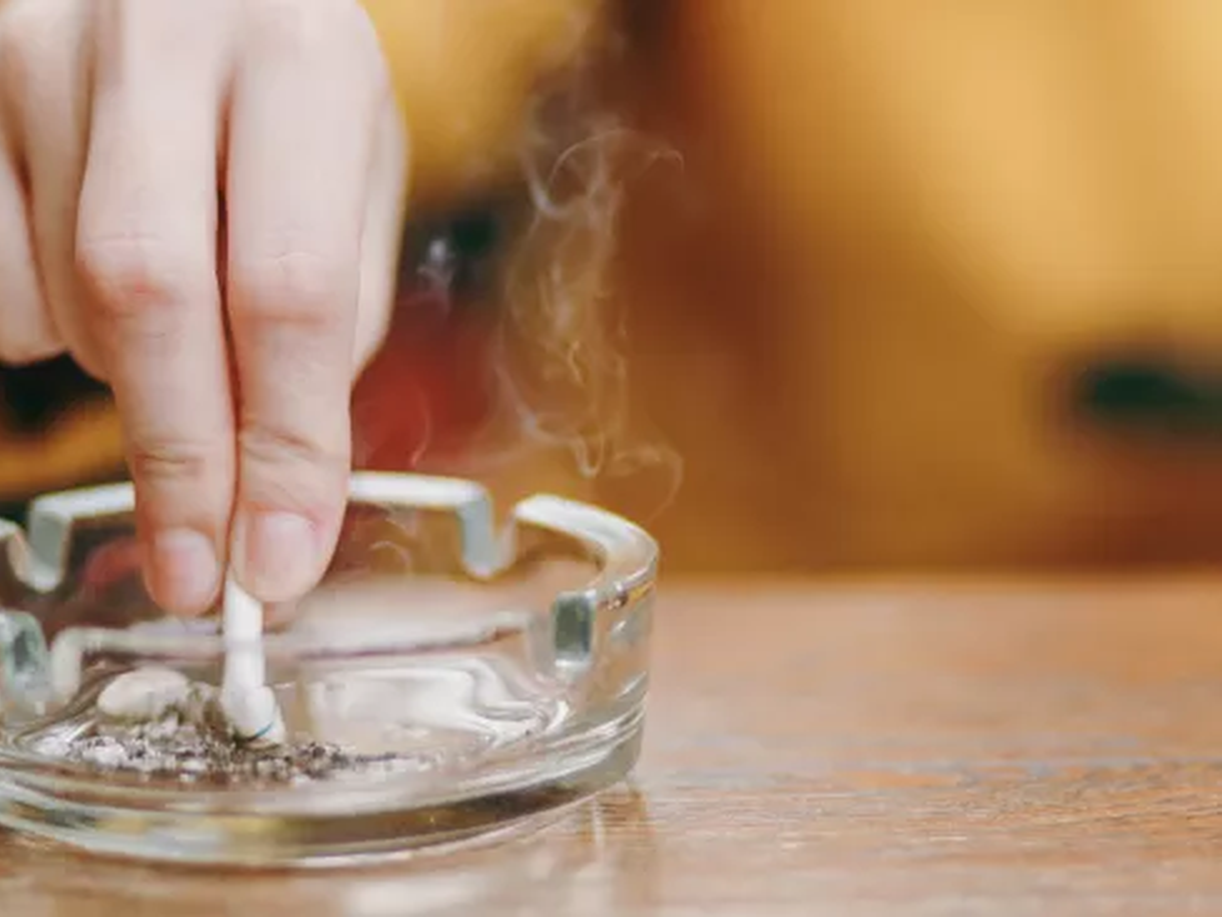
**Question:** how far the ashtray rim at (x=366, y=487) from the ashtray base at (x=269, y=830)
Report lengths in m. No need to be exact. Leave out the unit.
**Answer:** 0.11

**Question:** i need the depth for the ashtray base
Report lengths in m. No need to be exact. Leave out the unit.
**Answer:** 0.33

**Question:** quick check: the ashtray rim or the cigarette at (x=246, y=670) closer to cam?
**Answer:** cigarette

